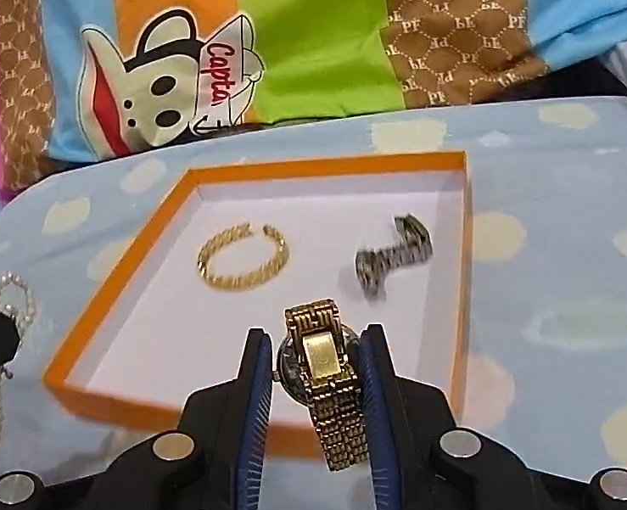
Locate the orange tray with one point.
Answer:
[457, 325]

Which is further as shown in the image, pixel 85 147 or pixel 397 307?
pixel 85 147

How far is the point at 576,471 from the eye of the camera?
18.3 centimetres

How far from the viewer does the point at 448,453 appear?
76 mm

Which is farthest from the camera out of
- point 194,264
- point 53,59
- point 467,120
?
point 53,59

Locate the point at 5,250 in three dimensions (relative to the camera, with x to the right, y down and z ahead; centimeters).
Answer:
(-28.5, 0.0, 42.9)

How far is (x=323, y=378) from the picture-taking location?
11.6 cm

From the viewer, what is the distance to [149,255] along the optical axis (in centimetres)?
34.6

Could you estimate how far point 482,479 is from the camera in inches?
2.77

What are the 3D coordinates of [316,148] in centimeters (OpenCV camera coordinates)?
(0.2, -8.8, 43.4)

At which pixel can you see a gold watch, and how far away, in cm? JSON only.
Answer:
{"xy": [326, 384], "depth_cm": 11.6}

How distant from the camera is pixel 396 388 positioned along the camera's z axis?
96mm

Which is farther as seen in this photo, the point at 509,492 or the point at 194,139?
the point at 194,139

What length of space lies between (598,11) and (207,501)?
520mm

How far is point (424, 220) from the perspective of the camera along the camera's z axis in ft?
1.081

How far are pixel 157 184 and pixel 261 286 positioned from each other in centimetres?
18.6

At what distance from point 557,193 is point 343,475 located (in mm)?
227

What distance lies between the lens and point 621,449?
183 mm

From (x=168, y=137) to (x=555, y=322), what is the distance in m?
0.420
